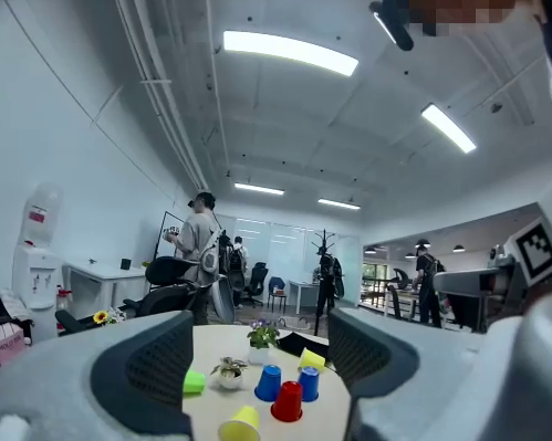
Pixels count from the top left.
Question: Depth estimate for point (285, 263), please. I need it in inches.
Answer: 184.6 in

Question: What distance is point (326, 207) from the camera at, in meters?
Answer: 5.422 m

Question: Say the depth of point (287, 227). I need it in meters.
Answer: 5.047 m

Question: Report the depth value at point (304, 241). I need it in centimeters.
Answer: 498.4 cm

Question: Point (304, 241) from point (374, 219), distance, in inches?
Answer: 94.7 in

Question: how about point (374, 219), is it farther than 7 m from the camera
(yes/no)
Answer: no

